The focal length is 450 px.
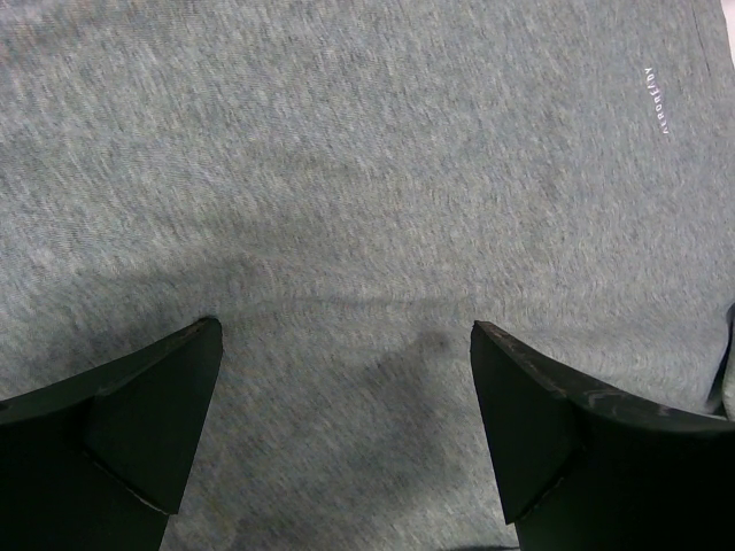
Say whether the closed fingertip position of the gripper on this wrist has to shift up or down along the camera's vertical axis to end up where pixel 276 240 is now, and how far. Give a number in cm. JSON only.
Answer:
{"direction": "up", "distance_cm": 3.0}

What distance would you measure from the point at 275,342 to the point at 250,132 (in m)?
0.072

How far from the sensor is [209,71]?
147 mm

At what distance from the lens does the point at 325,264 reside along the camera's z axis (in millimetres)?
164

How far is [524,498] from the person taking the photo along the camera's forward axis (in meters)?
0.101

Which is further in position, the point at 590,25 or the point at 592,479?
the point at 590,25

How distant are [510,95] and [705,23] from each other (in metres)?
0.150

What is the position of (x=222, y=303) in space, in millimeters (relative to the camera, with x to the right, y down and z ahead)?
(-46, 8, 150)

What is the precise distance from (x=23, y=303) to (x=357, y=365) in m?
0.108

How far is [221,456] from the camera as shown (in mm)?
150

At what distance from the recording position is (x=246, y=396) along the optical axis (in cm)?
15.3

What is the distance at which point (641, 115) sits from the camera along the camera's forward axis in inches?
9.05

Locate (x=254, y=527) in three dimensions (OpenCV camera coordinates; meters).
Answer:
(-0.036, 0.085, 0.153)

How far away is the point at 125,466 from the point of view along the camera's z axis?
3.65 inches

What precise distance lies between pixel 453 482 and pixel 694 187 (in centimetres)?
21.0

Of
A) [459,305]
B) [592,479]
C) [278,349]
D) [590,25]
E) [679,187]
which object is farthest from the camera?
[679,187]

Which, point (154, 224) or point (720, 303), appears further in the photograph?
point (720, 303)

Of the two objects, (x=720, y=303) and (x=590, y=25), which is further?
(x=720, y=303)

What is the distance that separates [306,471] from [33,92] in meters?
0.147

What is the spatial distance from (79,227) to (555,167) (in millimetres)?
192

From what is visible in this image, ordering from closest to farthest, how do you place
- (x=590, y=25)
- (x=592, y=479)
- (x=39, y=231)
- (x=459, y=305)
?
(x=592, y=479)
(x=39, y=231)
(x=459, y=305)
(x=590, y=25)

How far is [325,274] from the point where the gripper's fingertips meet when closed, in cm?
2.5

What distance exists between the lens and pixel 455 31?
0.184 meters

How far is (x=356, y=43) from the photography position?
0.167 metres

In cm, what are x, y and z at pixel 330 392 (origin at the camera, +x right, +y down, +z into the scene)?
(-1.0, 4.1, 16.4)

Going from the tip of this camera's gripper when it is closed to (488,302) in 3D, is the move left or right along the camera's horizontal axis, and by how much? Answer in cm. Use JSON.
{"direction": "right", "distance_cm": 6.0}

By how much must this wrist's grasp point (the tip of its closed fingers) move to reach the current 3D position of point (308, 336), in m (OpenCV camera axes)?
(-0.013, 0.004, 0.012)
